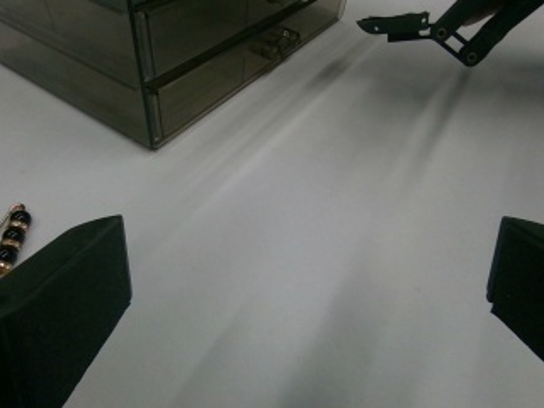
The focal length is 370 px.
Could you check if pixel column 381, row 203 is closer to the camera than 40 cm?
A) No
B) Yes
B
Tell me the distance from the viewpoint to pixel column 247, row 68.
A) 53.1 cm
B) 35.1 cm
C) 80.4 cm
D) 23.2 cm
D
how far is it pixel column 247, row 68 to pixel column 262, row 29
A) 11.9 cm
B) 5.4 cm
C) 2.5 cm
C
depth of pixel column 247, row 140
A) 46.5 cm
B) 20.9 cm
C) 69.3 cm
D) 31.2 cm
B
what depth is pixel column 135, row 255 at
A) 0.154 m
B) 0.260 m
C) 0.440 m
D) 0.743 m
A
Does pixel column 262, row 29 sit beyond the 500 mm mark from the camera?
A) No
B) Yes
A
